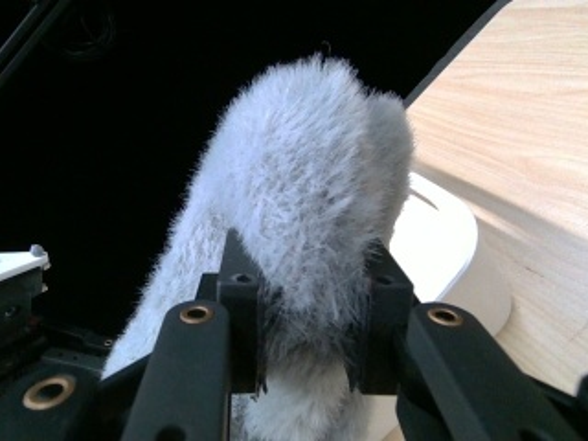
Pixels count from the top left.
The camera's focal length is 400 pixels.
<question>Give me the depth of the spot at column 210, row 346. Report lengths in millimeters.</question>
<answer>61 millimetres</answer>
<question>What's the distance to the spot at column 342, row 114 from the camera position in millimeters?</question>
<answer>88 millimetres</answer>
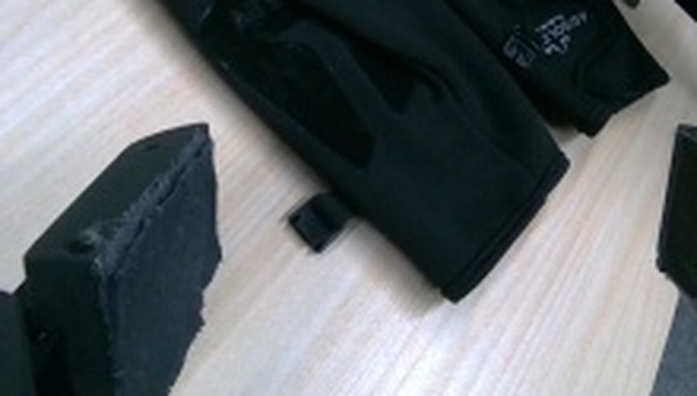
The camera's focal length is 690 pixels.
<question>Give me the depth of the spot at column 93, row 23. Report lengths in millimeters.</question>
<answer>195 millimetres</answer>
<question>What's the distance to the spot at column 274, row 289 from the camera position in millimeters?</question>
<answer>190 millimetres</answer>
